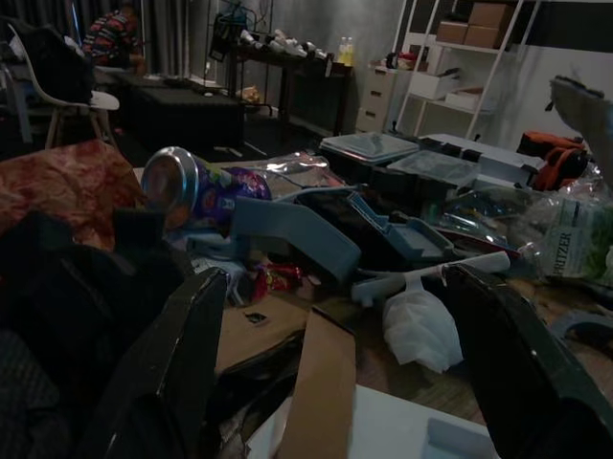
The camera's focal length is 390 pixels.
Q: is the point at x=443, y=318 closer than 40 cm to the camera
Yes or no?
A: Yes
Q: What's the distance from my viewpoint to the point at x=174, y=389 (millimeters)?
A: 70 mm
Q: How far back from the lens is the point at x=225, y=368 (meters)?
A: 0.186 m
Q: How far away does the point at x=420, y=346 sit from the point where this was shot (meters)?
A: 0.201 m
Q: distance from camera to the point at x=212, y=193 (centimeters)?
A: 29.2 cm
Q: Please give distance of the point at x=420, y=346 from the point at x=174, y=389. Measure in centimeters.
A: 15.8 cm
